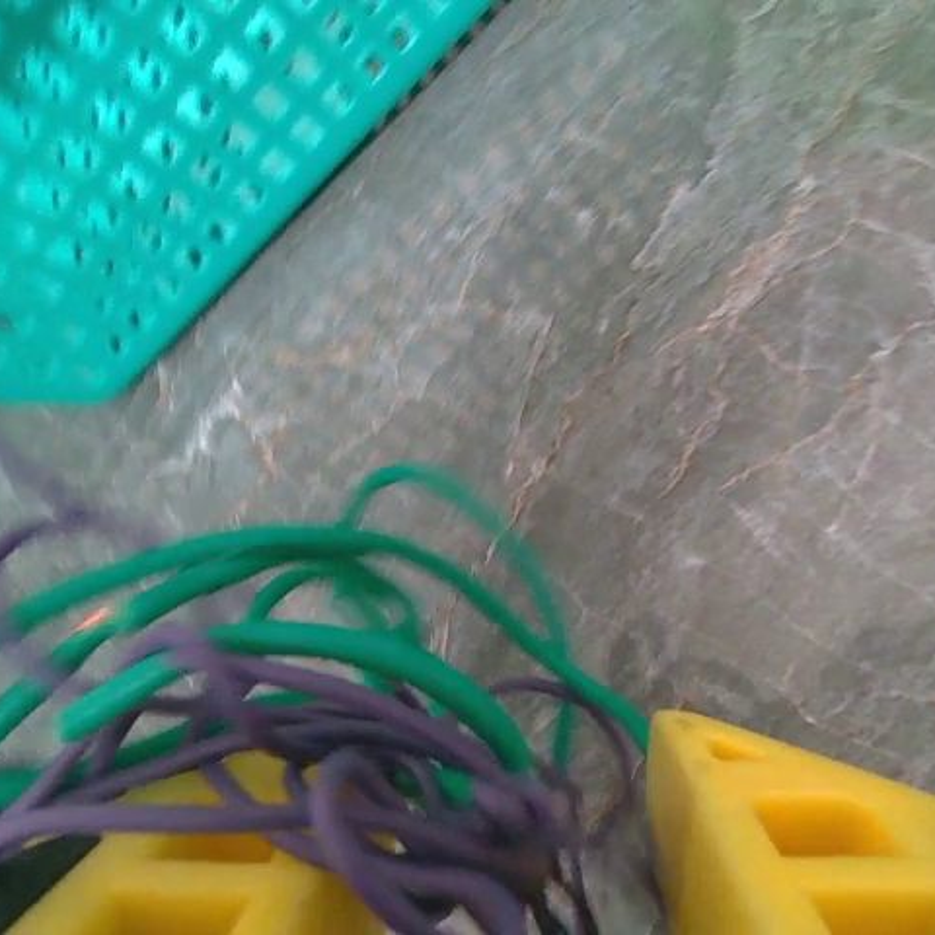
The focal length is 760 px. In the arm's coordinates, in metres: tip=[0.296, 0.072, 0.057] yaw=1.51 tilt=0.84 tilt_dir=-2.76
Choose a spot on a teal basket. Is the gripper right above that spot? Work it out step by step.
Teal basket: pixel (102, 156)
Where the gripper would land: (531, 747)
Error right in the image ≈ -0.086 m
Error up in the image ≈ 0.107 m
Image right, in the arm's axes = (cos(yaw), sin(yaw)) = (cos(1.51), sin(1.51)) = (0.061, 0.998)
Image up, in the arm's axes = (-sin(yaw), cos(yaw)) = (-0.998, 0.061)
Move = error right × image right + error up × image up = -0.086 × (0.061, 0.998) + 0.107 × (-0.998, 0.061) = (-0.112, -0.079) m
Target = tip + move = (0.296, 0.072) + (-0.112, -0.079) = (0.184, -0.007) m
Length of the move = √((-0.112)² + (-0.079)²) = 0.137 m
Lined up (within 0.02 m)? 0.137 ≥ 0.02, so no
